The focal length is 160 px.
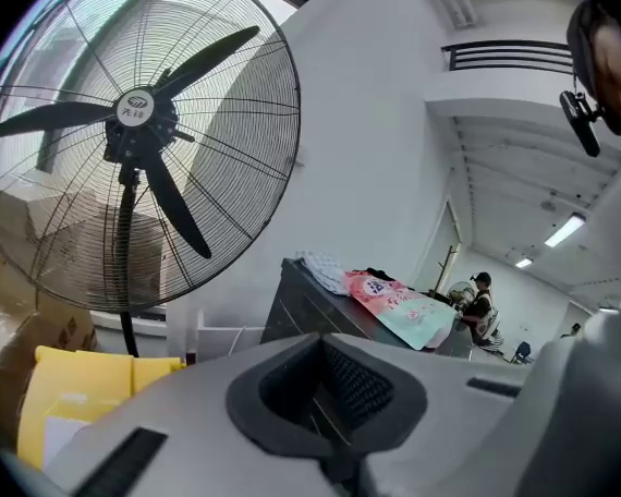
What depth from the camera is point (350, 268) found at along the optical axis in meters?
1.094

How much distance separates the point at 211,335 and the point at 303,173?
0.751 meters

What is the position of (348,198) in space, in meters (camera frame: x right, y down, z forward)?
(0.208, -0.279, 0.885)

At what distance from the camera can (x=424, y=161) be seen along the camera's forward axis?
1.215m

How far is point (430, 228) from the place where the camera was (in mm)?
1748

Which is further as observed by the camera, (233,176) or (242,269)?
(242,269)

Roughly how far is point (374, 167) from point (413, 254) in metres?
1.225

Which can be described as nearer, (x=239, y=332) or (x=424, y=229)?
(x=239, y=332)

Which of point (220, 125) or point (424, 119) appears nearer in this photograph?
point (220, 125)

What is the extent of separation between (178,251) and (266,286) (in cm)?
49.9

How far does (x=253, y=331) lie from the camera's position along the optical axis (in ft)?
1.952

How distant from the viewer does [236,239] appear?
0.417 m

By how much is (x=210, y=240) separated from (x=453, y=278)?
558.6cm

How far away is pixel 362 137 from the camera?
795 mm

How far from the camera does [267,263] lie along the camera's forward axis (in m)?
0.753

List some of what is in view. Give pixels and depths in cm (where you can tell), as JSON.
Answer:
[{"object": "person", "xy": [478, 300]}, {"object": "machine", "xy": [306, 305], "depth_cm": 36.5}]

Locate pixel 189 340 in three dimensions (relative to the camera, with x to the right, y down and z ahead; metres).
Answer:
(-0.596, 0.439, 0.636)

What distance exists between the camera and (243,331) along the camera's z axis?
0.573 meters
